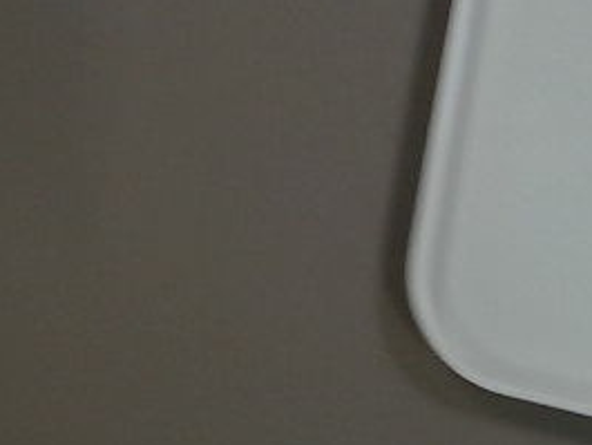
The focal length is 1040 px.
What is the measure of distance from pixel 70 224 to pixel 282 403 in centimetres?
8.6

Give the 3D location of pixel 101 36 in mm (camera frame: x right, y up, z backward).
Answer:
(-62, 59, -334)

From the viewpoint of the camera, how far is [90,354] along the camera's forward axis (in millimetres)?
316

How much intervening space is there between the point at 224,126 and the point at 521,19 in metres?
0.11

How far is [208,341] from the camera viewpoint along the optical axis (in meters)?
0.32

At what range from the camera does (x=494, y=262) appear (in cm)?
34.5

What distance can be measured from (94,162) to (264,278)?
0.06 metres

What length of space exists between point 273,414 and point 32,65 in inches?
5.23

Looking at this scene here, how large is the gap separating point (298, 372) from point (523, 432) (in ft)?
0.26

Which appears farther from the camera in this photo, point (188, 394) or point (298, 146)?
point (298, 146)

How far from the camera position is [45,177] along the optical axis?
0.32 meters

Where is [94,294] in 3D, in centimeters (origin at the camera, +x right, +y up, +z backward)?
(-6.2, -2.2, -32.0)

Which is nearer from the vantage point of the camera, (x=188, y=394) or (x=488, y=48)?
(x=188, y=394)

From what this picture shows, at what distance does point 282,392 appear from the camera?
1.068 feet

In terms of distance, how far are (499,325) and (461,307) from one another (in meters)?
0.01

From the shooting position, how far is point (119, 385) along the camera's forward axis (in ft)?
1.04

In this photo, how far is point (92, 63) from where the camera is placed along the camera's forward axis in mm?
332

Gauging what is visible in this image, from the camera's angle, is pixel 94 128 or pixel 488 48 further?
pixel 488 48

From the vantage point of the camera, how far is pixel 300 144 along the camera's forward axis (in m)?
0.34

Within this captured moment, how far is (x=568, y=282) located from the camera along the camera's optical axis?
349 millimetres

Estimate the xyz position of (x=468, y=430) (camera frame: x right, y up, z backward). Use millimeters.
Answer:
(56, -67, -335)
